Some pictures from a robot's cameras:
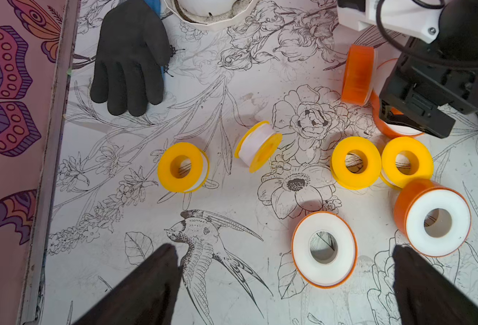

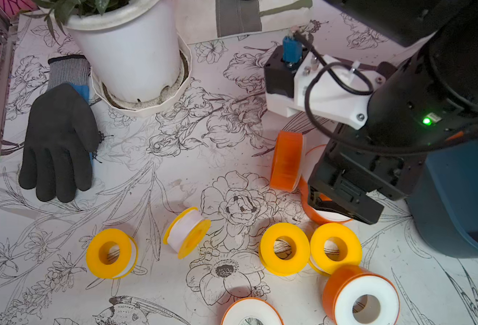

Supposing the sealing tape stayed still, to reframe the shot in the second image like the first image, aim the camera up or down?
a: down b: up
a: down
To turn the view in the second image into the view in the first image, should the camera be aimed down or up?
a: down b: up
a: down
